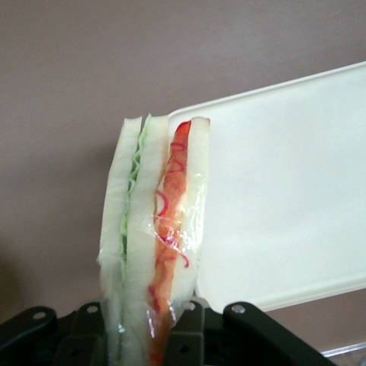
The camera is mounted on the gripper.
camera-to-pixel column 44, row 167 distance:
33.3 cm
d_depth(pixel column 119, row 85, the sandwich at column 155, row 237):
18.4 cm
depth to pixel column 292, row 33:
30.2 cm
